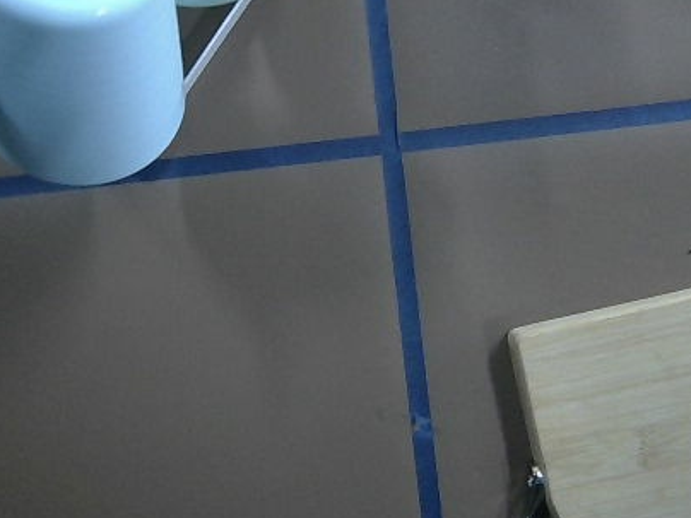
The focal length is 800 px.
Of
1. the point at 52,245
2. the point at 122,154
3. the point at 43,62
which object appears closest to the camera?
the point at 43,62

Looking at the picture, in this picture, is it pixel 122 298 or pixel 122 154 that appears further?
pixel 122 298

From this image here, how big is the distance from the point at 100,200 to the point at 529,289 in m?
0.205

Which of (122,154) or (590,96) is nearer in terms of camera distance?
(122,154)

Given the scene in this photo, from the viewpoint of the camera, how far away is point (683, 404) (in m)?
0.371

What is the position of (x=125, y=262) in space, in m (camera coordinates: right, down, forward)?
(-0.103, 0.002, 0.370)

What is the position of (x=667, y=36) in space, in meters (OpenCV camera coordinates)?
(0.153, -0.106, 0.376)

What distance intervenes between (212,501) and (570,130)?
241 mm

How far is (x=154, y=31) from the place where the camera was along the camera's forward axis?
0.235m

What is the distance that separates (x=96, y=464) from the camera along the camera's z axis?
1.222ft

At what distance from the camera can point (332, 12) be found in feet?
1.214

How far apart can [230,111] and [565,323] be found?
0.603 feet

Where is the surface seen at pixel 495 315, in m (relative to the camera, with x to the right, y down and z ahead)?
(0.070, 0.026, 0.378)

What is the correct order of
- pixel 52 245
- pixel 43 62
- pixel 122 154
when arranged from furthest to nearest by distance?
pixel 52 245 > pixel 122 154 > pixel 43 62

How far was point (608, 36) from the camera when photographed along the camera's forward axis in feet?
1.230

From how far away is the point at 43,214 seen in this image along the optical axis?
36.8cm

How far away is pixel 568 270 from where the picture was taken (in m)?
0.378

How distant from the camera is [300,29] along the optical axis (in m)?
0.370

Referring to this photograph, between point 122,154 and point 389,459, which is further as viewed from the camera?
point 389,459

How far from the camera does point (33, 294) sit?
0.369m

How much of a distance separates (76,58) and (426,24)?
195 millimetres

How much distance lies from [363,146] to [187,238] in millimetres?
93

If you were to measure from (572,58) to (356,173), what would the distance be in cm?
11.6
